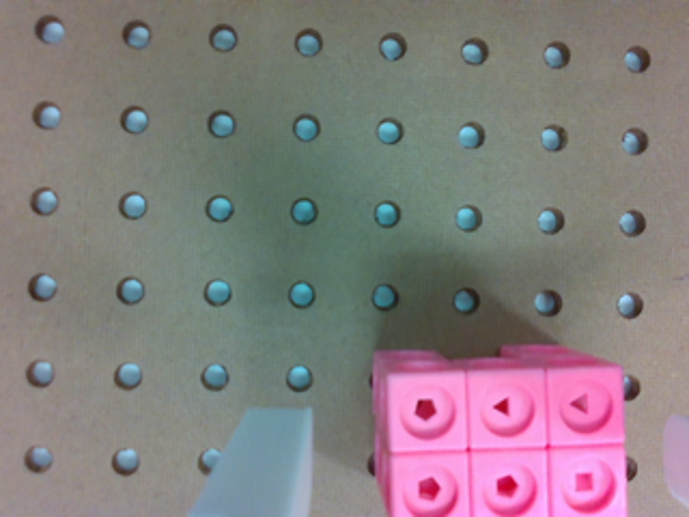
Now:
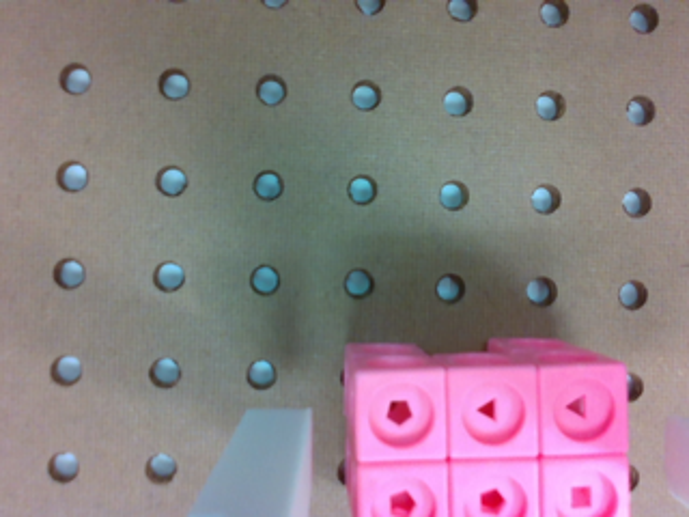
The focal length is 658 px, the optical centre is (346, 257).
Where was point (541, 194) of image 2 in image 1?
[547, 217]
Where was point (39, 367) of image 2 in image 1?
[104, 373]
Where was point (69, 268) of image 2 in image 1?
[130, 285]
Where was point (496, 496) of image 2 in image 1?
[510, 481]
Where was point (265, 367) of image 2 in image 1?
[302, 372]
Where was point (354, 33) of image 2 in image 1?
[379, 76]
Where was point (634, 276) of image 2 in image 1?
[630, 289]
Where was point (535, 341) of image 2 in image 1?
[542, 347]
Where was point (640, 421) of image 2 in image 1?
[637, 418]
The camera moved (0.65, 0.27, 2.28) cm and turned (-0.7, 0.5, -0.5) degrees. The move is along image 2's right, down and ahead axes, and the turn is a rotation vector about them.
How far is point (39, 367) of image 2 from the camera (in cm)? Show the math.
Same point in image 1: (104, 373)
Lens distortion: small
Corrected for the turn = (104, 373) rotated by (0.7, -0.5, 0.5) degrees = (97, 363)
Parallax in x = 97 - 39 = 58 px
Pixels from centre = 97 - 346 = -249 px
Depth = (focal length * move right - pixels from centre * move ahead) / parallax = (658 * 0.65 - (-249) * 2.28) / 58 = (427.7 - (-567.72)) / 58 = 995.42 / 58 = 17.2 cm
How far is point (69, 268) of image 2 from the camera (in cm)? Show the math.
Same point in image 1: (130, 285)
Lens distortion: small
Corrected for the turn = (130, 285) rotated by (0.7, -0.5, 0.5) degrees = (124, 275)
Parallax in x = 124 - 69 = 55 px
Pixels from centre = 124 - 346 = -222 px
Depth = (focal length * move right - pixels from centre * move ahead) / parallax = (658 * 0.65 - (-222) * 2.28) / 55 = (427.7 - (-506.16)) / 55 = 933.86 / 55 = 17.0 cm
